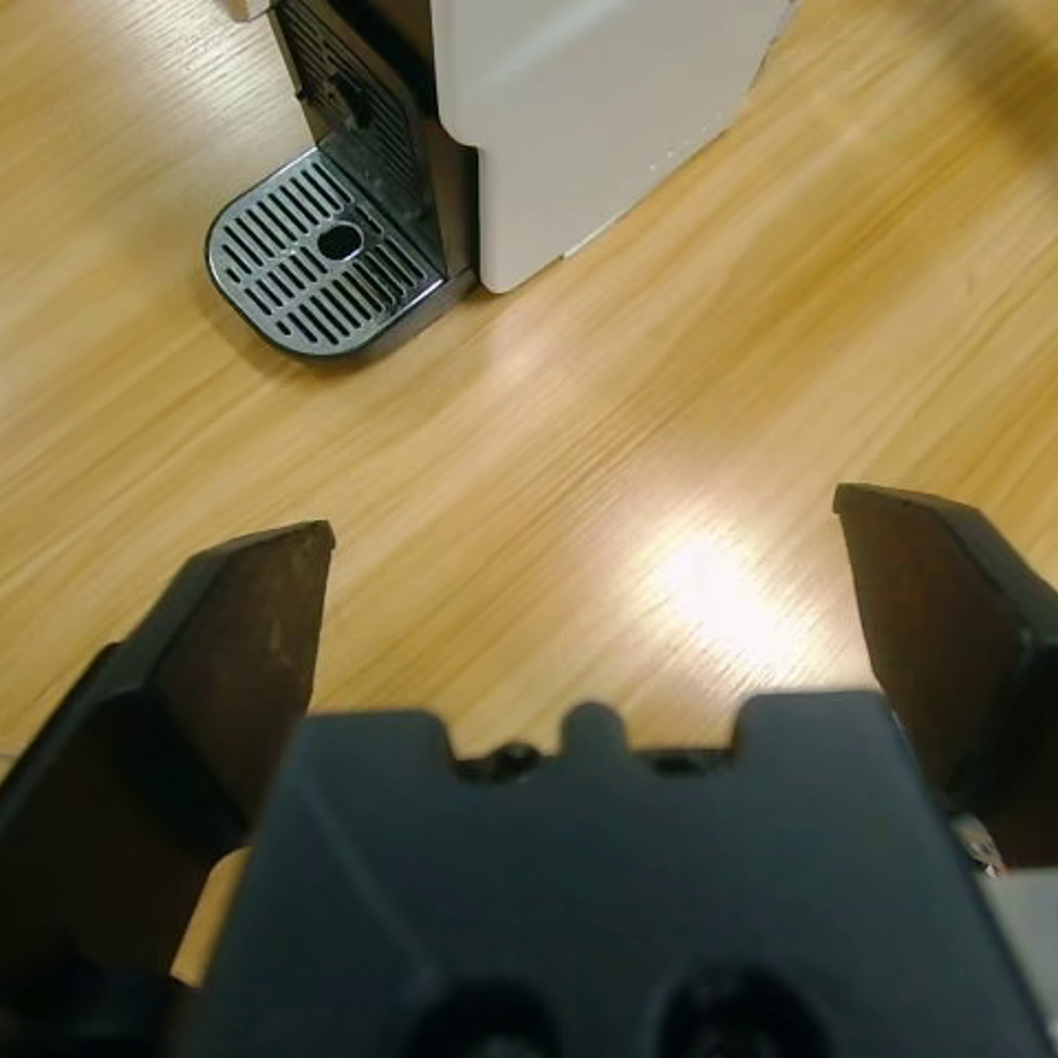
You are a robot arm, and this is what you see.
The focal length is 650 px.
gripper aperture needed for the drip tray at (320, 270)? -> 8.4 cm
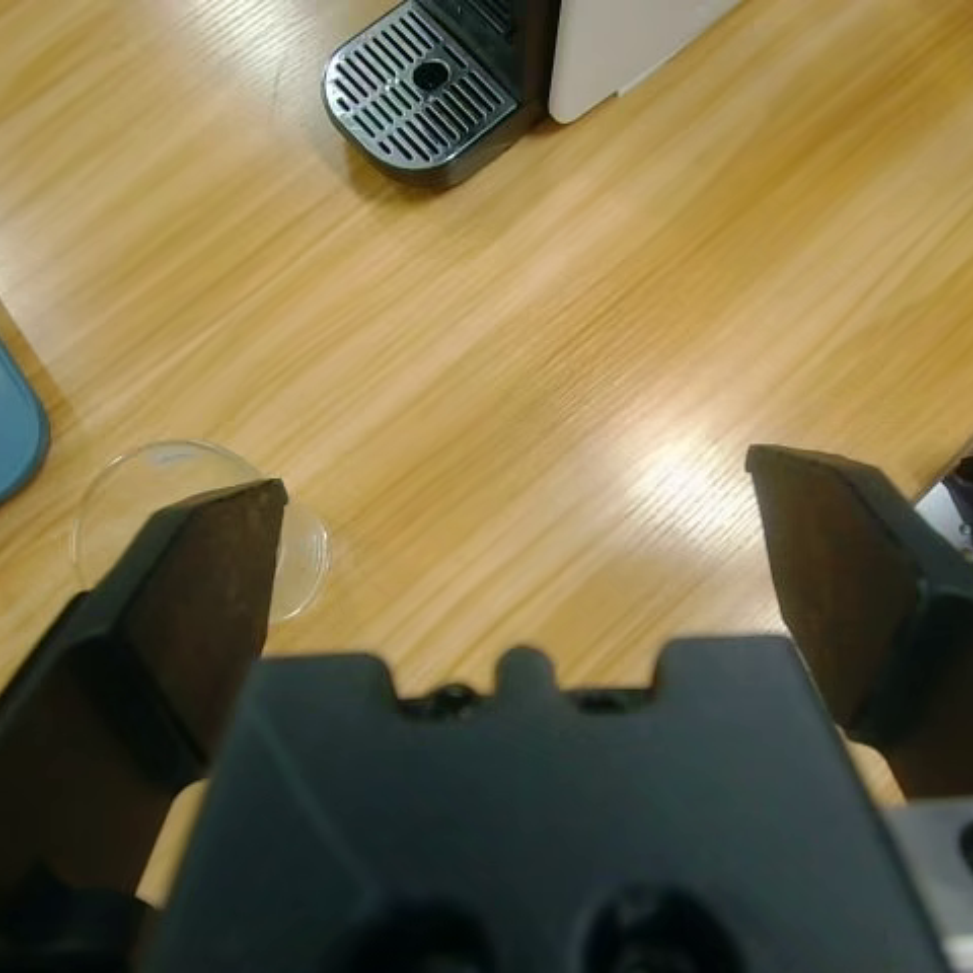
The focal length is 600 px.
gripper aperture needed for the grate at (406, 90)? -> 8.0 cm
